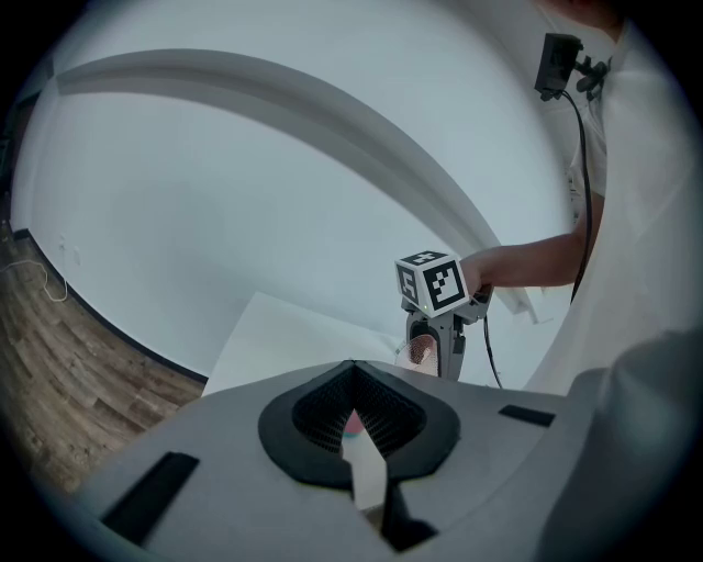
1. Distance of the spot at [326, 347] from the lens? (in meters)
0.498 meters
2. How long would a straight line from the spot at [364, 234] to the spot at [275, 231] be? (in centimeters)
34.8 centimeters
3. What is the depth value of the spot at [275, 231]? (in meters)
0.573 meters
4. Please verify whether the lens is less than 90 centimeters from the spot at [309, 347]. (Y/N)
Y
